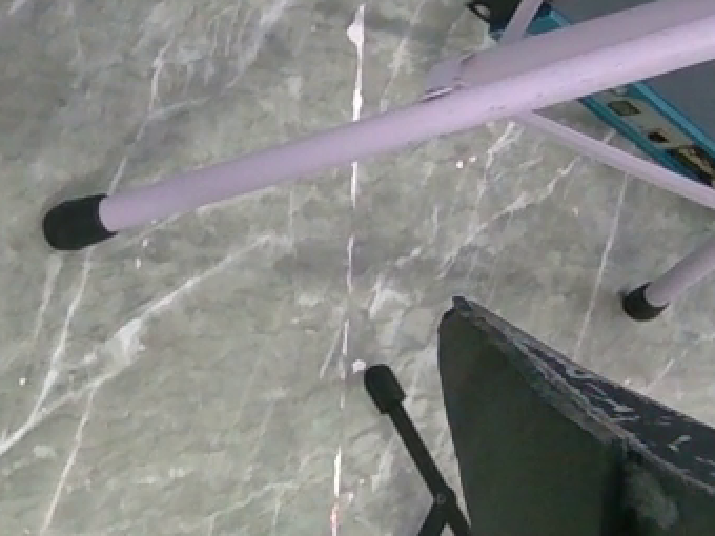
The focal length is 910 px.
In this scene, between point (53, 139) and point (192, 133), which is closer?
point (53, 139)

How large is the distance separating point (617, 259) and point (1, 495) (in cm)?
38.0

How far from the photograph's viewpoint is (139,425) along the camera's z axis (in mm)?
372

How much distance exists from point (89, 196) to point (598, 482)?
0.282 meters

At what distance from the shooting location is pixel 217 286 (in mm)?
396

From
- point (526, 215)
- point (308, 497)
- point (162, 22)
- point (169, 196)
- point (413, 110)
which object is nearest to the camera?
point (413, 110)

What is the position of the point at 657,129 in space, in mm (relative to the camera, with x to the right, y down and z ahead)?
(172, -82, 555)

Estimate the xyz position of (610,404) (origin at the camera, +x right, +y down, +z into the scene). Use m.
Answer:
(0.027, 0.014, 0.104)

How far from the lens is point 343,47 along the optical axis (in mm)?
441

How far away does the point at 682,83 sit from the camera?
0.536m

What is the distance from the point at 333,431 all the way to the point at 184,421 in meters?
0.080

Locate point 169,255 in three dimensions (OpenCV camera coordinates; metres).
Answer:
(-0.081, -0.006, 0.381)

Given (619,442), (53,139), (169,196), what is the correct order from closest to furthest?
1. (619,442)
2. (169,196)
3. (53,139)

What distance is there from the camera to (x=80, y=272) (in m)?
0.356

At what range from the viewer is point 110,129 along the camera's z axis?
14.33 inches

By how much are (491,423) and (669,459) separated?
1.56 inches

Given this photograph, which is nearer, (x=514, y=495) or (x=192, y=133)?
(x=514, y=495)

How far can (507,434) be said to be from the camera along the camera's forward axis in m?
0.119

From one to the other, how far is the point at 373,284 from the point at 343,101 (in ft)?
0.295

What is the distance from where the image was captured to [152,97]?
1.234 feet

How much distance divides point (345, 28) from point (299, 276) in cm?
12.4

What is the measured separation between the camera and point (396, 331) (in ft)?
1.507

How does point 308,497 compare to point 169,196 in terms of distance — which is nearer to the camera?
point 169,196
